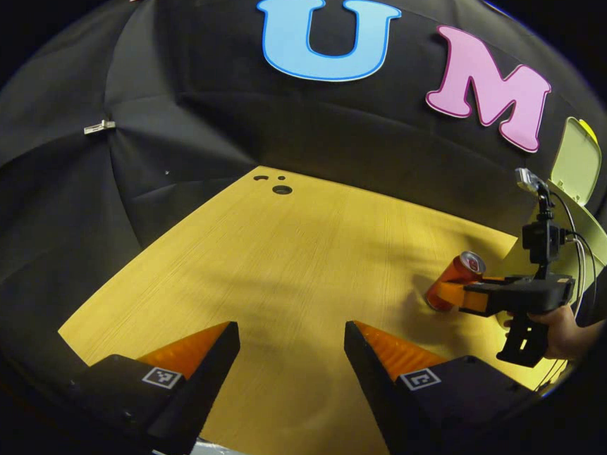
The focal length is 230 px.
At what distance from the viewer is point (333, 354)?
0.848ft

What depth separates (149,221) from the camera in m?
0.676

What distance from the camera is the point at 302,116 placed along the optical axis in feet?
1.800

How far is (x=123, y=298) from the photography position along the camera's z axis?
262mm

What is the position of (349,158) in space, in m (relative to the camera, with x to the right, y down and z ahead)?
(0.130, -0.220, 0.613)

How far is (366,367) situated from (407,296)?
0.301m

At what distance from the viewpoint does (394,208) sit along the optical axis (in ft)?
2.062

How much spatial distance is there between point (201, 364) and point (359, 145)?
61.5 cm

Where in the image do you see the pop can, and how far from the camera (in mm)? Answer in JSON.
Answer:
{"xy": [457, 275], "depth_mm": 285}

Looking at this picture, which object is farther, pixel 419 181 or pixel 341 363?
pixel 419 181

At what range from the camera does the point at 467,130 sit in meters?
0.401

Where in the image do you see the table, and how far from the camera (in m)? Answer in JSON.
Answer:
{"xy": [280, 277], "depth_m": 0.370}

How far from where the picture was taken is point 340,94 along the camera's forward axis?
1.526ft

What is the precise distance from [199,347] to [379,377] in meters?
0.096

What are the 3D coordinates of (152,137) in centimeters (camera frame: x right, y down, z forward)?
(-47.8, -32.4, 55.6)

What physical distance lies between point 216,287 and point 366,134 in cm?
52.6

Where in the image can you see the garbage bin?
[586,228]

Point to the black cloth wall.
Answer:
(55,199)

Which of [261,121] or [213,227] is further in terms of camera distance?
[261,121]

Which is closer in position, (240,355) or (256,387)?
(256,387)

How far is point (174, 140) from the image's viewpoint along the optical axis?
60.2cm
